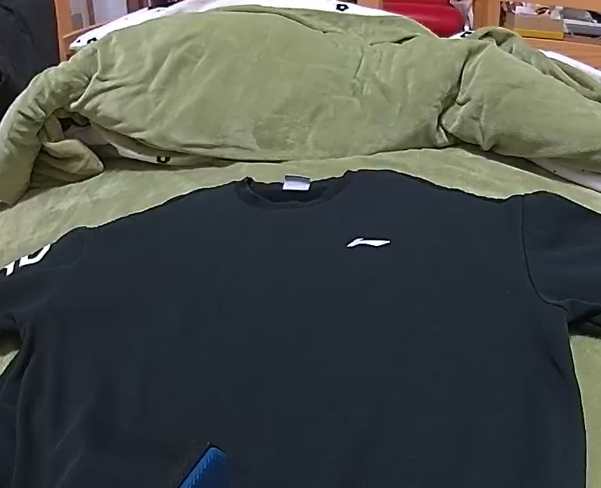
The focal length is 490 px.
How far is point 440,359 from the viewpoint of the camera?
38.1cm

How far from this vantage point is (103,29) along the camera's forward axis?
96.0 centimetres

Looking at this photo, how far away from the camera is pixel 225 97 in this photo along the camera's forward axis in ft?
2.64

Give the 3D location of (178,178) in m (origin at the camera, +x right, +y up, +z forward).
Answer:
(-0.208, 0.112, 0.803)

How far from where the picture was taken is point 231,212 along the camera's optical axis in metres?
0.65

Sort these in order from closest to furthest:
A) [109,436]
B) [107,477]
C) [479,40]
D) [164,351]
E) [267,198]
[107,477] < [109,436] < [164,351] < [267,198] < [479,40]

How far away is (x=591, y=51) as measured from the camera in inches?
40.21

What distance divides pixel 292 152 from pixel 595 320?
53.3 cm

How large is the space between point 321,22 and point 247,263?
23.50 inches

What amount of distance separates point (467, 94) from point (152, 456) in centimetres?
65.5

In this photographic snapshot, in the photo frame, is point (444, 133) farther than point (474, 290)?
Yes

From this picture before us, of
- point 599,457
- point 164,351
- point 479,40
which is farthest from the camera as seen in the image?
point 479,40

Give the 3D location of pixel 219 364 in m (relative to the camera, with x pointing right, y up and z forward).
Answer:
(-0.074, -0.103, 0.422)

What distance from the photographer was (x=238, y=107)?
80.0 centimetres

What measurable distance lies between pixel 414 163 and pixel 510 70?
21.8cm

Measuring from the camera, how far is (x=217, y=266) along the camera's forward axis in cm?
54.8

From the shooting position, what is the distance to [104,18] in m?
2.44

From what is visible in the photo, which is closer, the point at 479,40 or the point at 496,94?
the point at 496,94

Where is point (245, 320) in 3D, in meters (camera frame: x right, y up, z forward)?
(-0.054, -0.071, 0.465)

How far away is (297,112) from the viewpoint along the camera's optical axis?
791mm

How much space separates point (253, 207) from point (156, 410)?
32.6cm

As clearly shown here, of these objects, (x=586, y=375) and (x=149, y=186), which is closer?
(x=586, y=375)

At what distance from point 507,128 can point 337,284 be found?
37.2 centimetres
